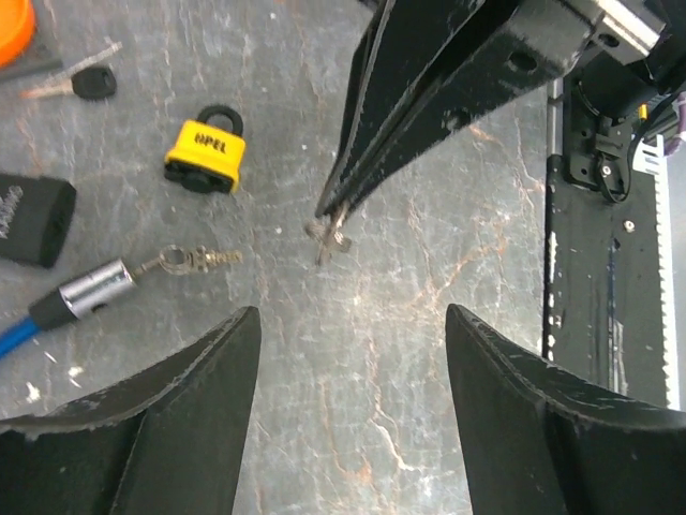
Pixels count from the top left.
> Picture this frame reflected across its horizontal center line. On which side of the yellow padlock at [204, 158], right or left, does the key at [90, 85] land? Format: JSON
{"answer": "left"}
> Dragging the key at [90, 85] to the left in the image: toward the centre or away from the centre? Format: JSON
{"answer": "away from the centre"}
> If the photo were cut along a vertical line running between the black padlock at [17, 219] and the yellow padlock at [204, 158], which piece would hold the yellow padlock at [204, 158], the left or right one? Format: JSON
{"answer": "right"}
